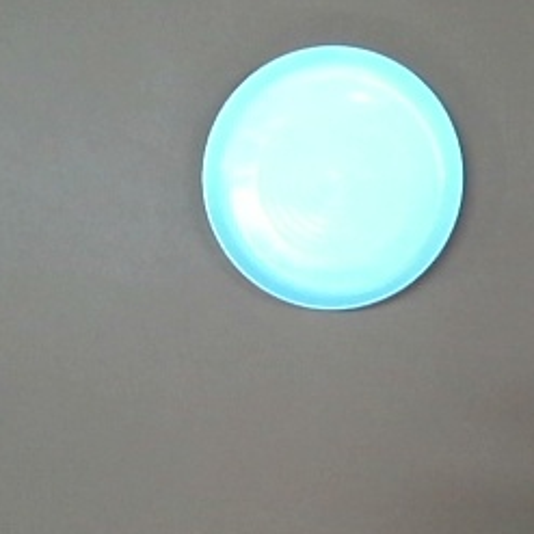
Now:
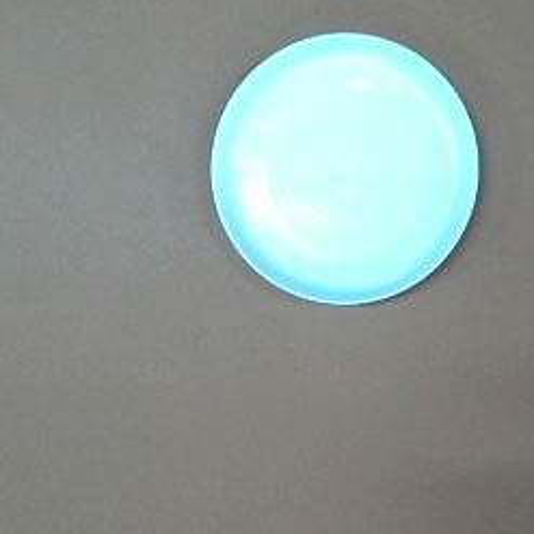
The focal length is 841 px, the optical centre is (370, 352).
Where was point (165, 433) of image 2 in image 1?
[153, 434]
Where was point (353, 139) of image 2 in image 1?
[341, 149]
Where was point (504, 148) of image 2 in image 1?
[489, 159]
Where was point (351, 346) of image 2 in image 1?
[337, 352]
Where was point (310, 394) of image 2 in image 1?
[296, 398]
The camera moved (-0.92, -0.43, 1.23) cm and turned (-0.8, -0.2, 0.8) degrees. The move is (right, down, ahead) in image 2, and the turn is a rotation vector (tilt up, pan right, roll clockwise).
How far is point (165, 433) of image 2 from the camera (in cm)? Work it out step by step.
Same point in image 1: (153, 434)
Lens distortion: small
Corrected for the turn = (153, 434) rotated by (0.8, 0.2, -0.8) degrees = (157, 425)
Disparity in x = 157 − 165 = -8 px, too small to triangulate
Depth by eye ≈ 61.8 cm
